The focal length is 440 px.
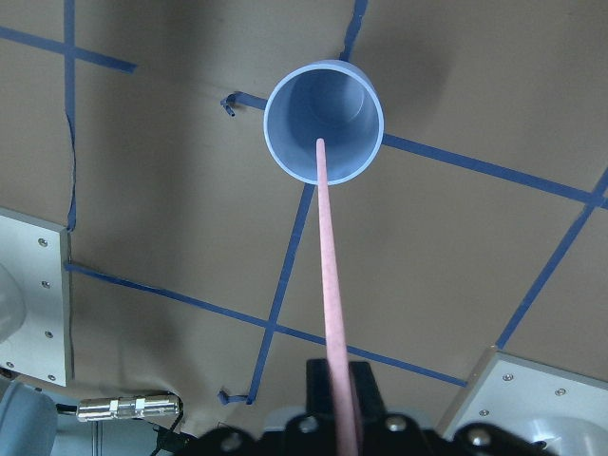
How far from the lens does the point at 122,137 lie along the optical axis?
1.385 ft

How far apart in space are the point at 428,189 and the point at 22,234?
0.438 meters

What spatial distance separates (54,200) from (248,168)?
8.74 inches

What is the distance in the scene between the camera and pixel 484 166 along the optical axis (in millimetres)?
385

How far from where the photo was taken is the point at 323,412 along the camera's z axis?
0.120 metres

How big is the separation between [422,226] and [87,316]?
416 mm

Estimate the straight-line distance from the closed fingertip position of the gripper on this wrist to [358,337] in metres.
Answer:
0.344

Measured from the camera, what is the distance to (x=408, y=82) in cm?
36.2

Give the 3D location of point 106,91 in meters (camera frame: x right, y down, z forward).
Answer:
(-0.186, -0.123, 0.403)

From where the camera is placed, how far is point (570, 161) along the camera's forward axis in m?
0.373

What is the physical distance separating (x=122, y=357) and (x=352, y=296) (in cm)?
32.0

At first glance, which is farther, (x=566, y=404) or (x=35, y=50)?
(x=566, y=404)

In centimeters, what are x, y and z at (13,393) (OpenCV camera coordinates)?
(-27.6, 15.7, 40.6)

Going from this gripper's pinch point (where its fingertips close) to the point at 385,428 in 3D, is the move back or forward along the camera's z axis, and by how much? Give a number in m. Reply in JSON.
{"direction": "back", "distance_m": 0.049}

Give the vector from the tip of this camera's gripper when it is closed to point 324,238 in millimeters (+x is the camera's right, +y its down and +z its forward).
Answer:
(-4, -54, 46)

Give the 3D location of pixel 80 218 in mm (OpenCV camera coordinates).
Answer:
(-248, -7, 475)

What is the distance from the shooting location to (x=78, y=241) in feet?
1.607

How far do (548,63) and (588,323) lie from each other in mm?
267

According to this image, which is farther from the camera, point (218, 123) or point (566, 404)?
point (566, 404)

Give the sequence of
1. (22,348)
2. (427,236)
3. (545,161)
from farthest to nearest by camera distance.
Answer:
(22,348) > (427,236) > (545,161)

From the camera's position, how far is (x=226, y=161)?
41.8 cm

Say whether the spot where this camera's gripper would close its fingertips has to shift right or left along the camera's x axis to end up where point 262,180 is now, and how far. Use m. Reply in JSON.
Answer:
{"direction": "left", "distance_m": 0.056}

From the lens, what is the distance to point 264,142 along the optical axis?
405 millimetres

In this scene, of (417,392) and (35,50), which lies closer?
(35,50)

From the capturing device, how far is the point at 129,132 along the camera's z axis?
41.9 centimetres

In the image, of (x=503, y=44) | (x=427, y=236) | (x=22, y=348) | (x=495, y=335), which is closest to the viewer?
(x=503, y=44)

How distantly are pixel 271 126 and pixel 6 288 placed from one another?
1.356 ft
